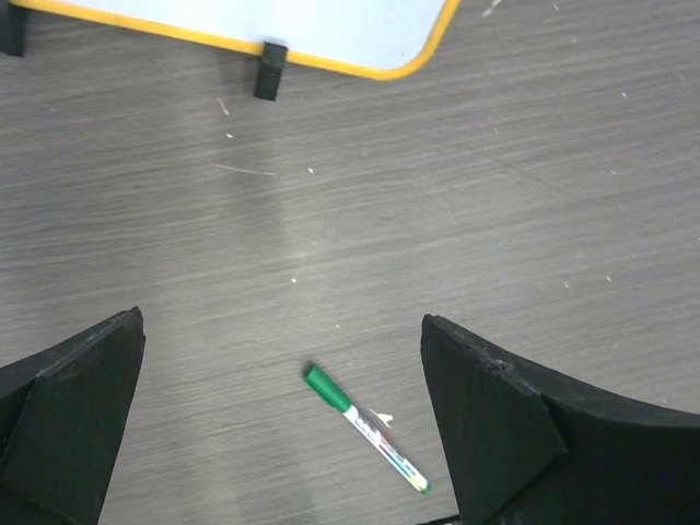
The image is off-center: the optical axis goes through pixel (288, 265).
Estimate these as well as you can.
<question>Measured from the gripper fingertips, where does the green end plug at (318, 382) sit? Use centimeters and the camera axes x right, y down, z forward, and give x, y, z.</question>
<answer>(2.4, 6.3, 17.9)</answer>
